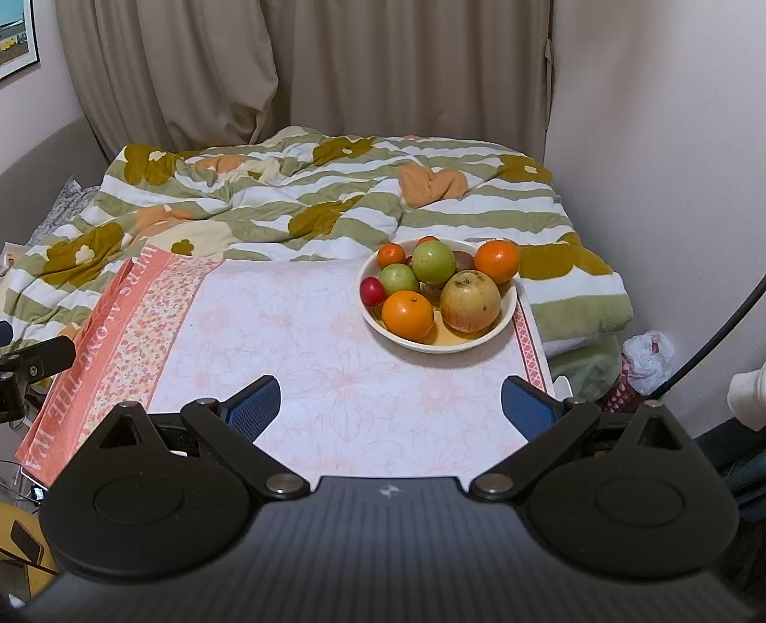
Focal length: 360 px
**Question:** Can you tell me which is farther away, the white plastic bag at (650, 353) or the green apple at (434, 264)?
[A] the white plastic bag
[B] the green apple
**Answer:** A

